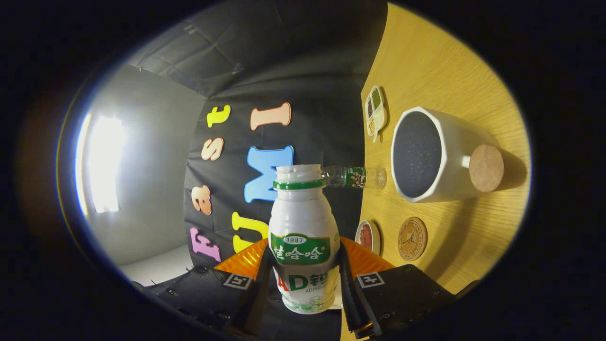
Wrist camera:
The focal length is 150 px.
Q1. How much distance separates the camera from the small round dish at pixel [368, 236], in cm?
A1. 38.8

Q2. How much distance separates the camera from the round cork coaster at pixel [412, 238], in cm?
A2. 20.9

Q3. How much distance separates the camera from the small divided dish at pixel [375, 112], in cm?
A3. 42.8

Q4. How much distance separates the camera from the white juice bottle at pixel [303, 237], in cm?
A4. 9.2

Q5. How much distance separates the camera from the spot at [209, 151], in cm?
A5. 97.4

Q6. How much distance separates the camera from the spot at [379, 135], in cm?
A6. 45.2

